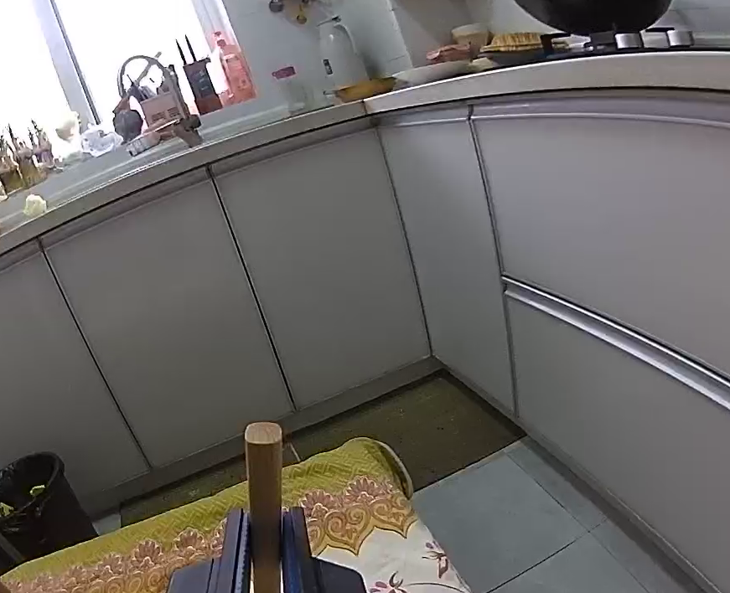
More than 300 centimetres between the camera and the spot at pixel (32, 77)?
No.
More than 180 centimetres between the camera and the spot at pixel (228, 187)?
No.
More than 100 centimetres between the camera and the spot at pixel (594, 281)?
No.
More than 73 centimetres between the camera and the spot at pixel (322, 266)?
Yes.
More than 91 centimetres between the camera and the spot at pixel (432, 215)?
Yes.
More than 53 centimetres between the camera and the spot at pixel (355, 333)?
Yes.
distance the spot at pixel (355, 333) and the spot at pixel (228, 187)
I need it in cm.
Roughly 48.7 centimetres in a straight line.
